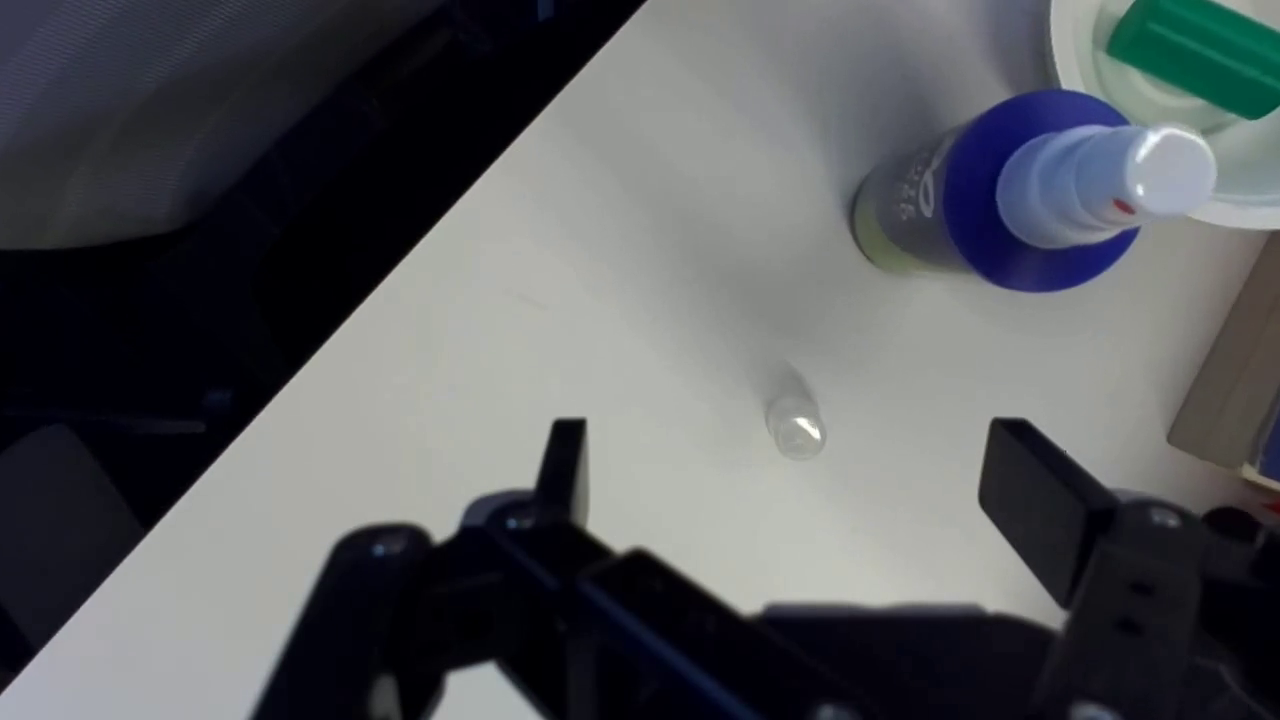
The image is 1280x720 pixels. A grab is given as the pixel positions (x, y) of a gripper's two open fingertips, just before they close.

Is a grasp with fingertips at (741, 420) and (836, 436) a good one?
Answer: Yes

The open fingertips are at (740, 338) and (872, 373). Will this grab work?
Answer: No

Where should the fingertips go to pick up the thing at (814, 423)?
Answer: [[750, 444], [836, 398]]

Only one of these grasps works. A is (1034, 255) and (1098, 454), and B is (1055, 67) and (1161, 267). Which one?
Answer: B

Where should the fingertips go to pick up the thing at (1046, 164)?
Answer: [[1067, 81], [1090, 287]]

